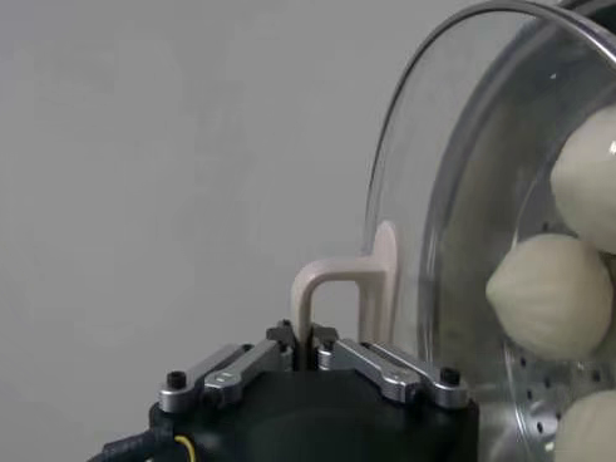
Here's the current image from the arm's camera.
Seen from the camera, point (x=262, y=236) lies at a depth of 21.6 inches.
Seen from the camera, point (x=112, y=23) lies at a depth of 19.8 inches.
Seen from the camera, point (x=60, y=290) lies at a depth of 20.6 inches.
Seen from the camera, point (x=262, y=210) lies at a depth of 21.5 inches.
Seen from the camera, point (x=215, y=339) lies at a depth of 21.8 inches.
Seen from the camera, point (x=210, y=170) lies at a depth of 21.2 inches.
